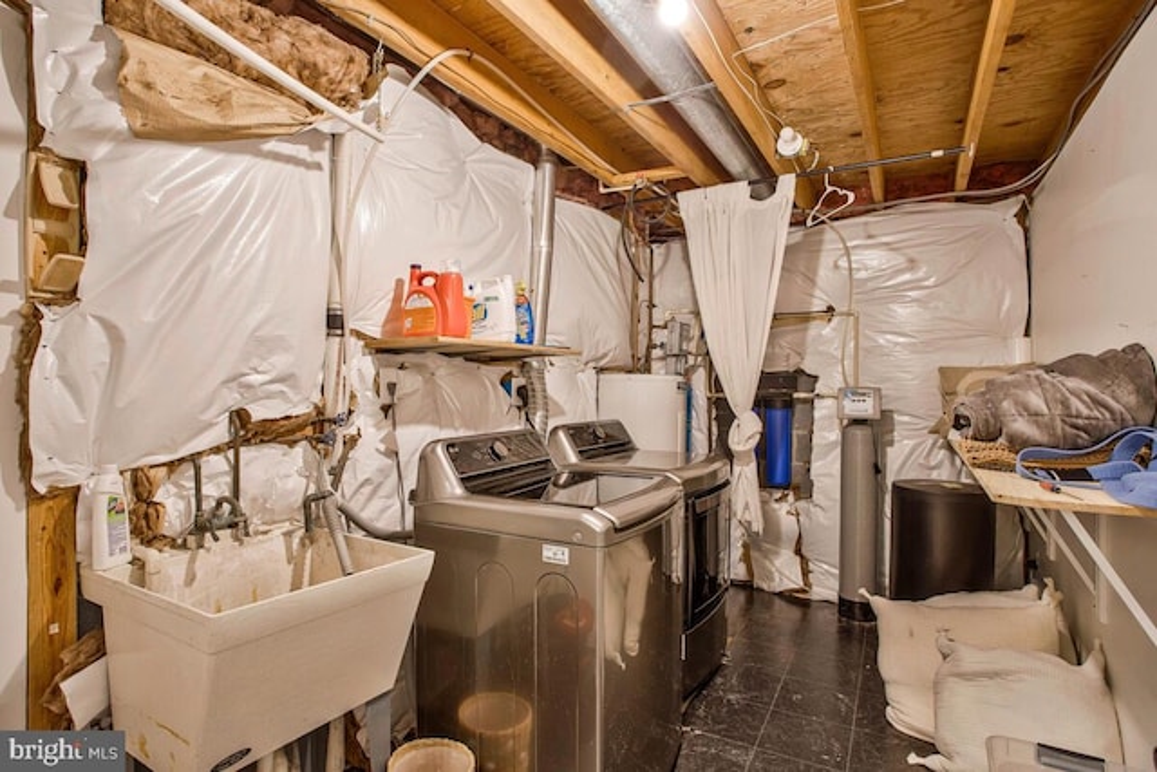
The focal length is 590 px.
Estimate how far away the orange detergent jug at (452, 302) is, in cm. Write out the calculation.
Opposite edges: (451, 266), (459, 338)
True size ≈ 24.3 cm
Size in the image = √((459 - 451)² + (338 - 266)²) = 72 px
Depth = focal length · true size / size in the image = 590 · 24.3 / 72 = 199.1 cm
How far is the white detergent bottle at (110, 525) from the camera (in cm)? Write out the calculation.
Opposite edges: (105, 468), (111, 569)
True size ≈ 21.8 cm
Size in the image = √((111 - 105)² + (569 - 468)²) = 101 px
Depth = focal length · true size / size in the image = 590 · 21.8 / 101 = 127.3 cm
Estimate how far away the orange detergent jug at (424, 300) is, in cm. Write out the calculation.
Opposite edges: (417, 263), (417, 337)
True size ≈ 24.4 cm
Size in the image = 337 - 263 = 74 px
Depth = focal length · true size / size in the image = 590 · 24.4 / 74 = 194.5 cm
